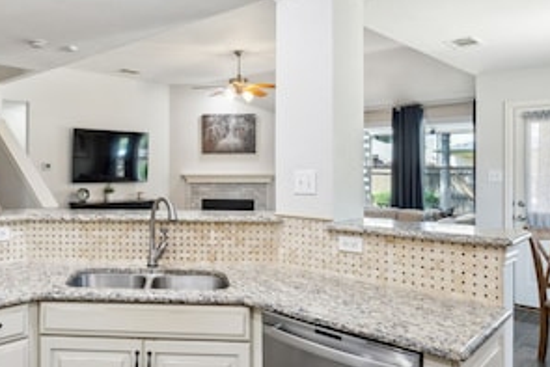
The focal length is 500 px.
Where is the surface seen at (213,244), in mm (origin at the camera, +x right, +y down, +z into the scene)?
(-336, 314, 2549)

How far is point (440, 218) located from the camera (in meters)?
6.32

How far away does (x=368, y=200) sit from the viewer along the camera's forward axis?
23.9 feet

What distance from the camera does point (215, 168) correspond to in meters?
7.33

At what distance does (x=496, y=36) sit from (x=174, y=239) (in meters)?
2.90

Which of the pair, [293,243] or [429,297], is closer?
[429,297]

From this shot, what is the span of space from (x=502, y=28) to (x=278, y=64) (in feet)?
6.40

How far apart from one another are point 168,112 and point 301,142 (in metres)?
4.94

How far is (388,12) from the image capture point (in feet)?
10.6

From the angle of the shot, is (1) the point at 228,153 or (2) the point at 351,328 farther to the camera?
(1) the point at 228,153

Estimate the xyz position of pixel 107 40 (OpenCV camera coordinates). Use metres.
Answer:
(-1.26, -1.08, 3.50)

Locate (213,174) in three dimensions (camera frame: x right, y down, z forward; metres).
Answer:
(-0.96, -0.14, 7.27)

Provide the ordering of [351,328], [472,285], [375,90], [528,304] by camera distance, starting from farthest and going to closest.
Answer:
[375,90], [528,304], [472,285], [351,328]

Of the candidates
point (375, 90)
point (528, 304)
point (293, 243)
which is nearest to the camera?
point (293, 243)

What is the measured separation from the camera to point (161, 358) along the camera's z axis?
1930mm

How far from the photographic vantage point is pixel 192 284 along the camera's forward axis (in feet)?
7.78

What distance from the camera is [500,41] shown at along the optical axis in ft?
13.9

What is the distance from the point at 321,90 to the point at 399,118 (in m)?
4.33

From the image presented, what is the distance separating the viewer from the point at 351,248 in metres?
2.41

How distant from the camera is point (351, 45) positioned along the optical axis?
2.58m

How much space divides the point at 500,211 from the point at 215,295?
4.34 metres

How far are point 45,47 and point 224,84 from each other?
356 cm

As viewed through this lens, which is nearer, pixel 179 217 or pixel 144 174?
pixel 179 217
